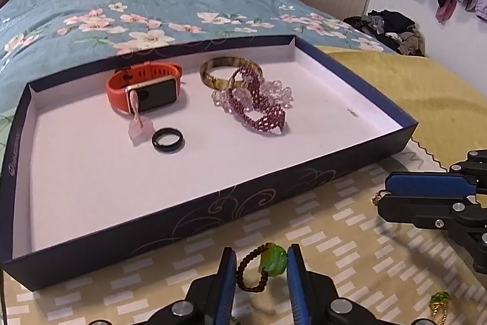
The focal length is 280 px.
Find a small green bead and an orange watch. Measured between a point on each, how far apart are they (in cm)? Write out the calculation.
Small green bead: at (273, 262), depth ~ 12.3 cm
Orange watch: at (154, 83), depth ~ 19.6 cm
Difference across the image ~ 14.2 cm
Depth difference = 19.6 - 12.3 = 7.3 cm
Straight-line distance = sqrt(difference across the image**2 + depth difference**2) = sqrt(14.2**2 + 7.3**2) = 16.0 cm
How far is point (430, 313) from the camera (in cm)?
13.0
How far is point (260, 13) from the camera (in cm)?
80.3
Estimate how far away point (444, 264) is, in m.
0.154
